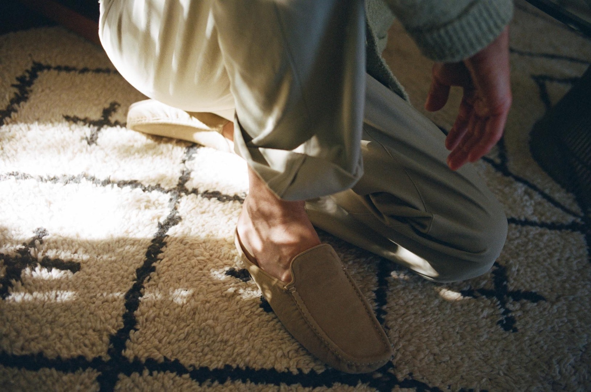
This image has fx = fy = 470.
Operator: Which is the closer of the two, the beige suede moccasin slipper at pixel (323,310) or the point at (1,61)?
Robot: The beige suede moccasin slipper at pixel (323,310).
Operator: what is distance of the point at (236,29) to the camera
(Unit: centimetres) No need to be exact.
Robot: 44 cm.
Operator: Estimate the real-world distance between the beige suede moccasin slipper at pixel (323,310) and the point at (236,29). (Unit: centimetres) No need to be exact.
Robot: 33 cm.
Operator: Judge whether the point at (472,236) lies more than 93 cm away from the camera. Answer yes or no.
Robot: No.
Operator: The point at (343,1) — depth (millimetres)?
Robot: 420 mm.
